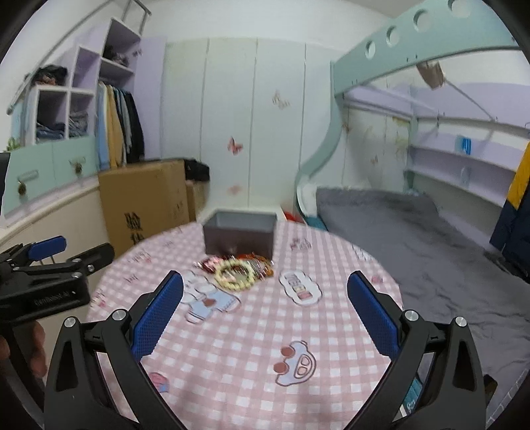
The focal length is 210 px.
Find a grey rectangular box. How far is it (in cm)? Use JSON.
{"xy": [231, 233], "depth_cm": 38.8}
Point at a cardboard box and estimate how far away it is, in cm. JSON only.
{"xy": [144, 200], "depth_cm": 89.3}
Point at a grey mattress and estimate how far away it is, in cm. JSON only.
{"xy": [391, 236], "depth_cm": 91.9}
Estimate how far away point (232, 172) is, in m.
1.588
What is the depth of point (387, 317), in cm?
6.2
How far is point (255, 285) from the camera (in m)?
0.332
